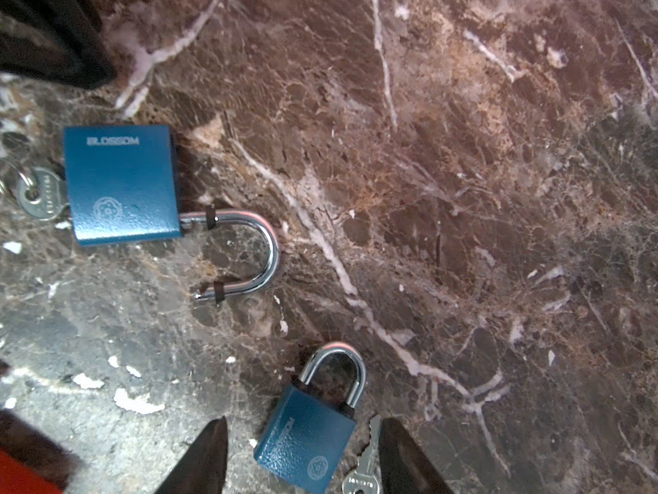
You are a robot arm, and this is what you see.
Which would survive longer if the image were gradually cropped from the right: the shackle seen at <337, 347> or the key seen at <41, 196>?
The key.
Which direction, right or left, is a sideways-moving arm going if it passes over the key seen at <41, 196> before the shackle seen at <337, 347>?
Right.
